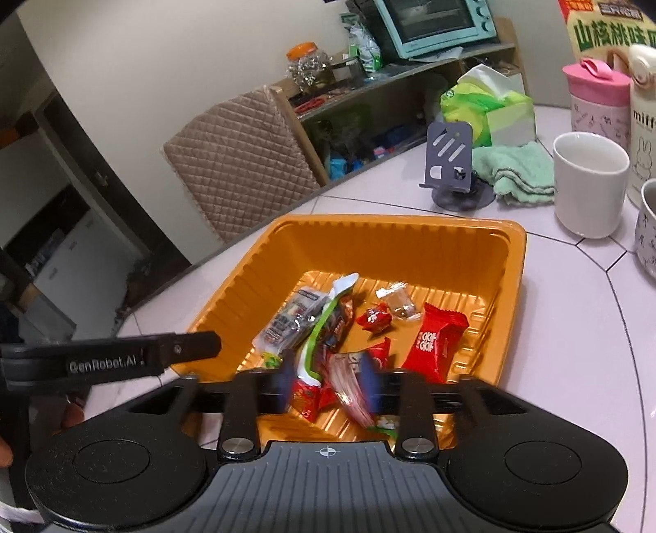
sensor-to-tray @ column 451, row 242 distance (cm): 24.0
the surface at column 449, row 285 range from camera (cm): 26.7
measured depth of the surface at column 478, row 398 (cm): 7.4
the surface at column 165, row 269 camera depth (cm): 256.9
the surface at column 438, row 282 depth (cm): 27.3
